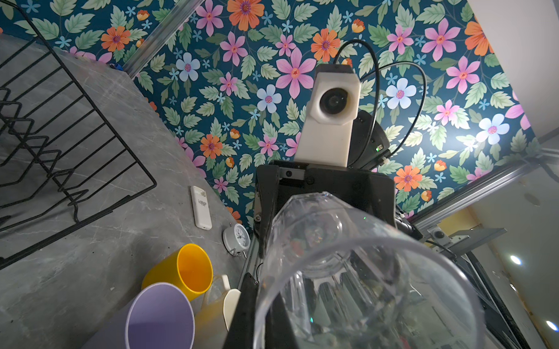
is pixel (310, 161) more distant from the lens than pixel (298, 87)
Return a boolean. false
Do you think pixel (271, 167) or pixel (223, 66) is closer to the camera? pixel (271, 167)
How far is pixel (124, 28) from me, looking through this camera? 22.2 in
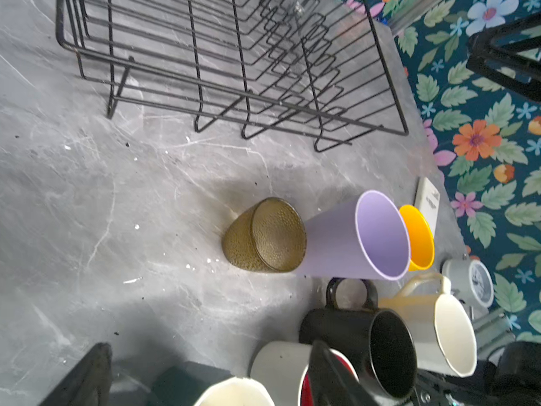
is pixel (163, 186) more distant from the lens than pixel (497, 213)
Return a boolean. false
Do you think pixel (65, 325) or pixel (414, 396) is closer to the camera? pixel (65, 325)
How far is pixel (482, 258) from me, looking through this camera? 31.1 in
